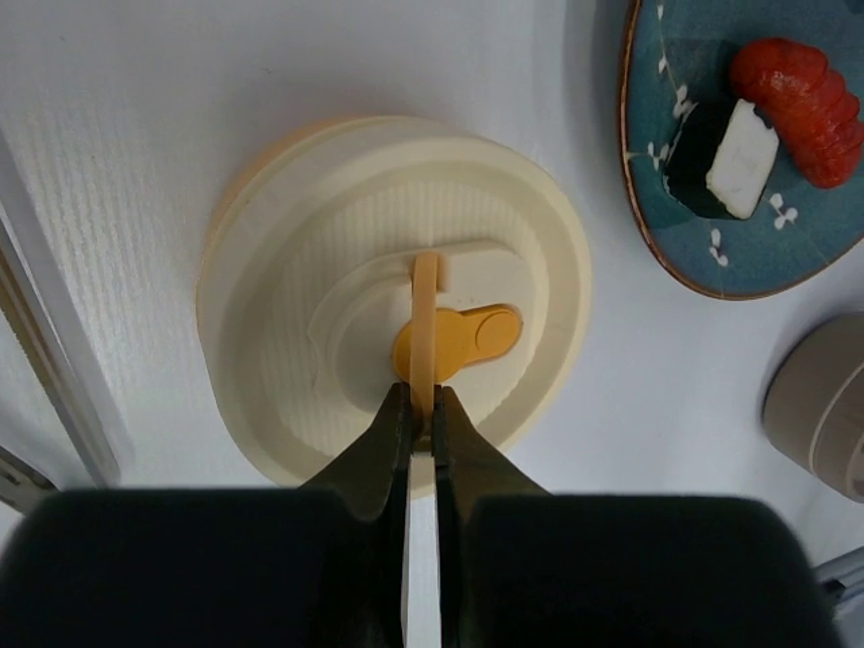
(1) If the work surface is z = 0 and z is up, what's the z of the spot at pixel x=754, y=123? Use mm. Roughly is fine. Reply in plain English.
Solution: Its height is 32 millimeters.
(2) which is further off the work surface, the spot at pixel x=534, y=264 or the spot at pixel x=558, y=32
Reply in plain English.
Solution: The spot at pixel x=534, y=264 is higher.
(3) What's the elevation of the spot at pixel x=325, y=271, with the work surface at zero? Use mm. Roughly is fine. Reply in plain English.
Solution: It's 64 millimeters up.
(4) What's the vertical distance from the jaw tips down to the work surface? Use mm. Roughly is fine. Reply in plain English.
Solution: The drop is 73 millimeters.
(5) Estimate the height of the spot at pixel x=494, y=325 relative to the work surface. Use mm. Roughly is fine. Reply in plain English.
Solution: Its height is 70 millimeters.
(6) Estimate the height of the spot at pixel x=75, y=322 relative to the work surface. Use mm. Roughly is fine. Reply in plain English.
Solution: It's 0 millimeters up.
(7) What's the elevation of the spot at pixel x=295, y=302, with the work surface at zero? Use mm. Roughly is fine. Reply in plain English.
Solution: It's 64 millimeters up.
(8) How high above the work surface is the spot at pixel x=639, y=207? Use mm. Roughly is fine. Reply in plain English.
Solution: It's 31 millimeters up.
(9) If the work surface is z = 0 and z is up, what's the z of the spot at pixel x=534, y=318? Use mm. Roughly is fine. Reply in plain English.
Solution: Its height is 64 millimeters.
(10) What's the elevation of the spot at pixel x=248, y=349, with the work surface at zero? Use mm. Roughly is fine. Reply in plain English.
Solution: Its height is 65 millimeters.
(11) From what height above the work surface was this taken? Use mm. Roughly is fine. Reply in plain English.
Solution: It's 190 millimeters up.
